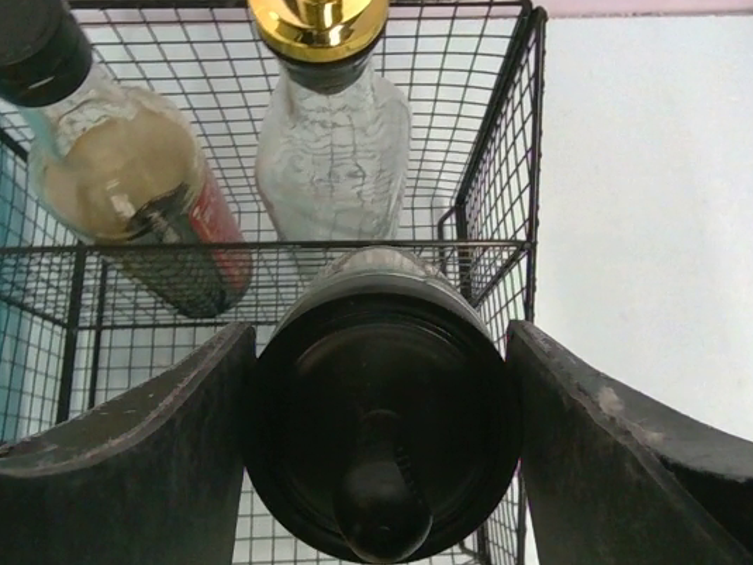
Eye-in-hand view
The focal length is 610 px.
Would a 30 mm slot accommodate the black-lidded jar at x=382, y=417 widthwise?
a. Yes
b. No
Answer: b
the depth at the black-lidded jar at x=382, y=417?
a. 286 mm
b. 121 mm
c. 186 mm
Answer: b
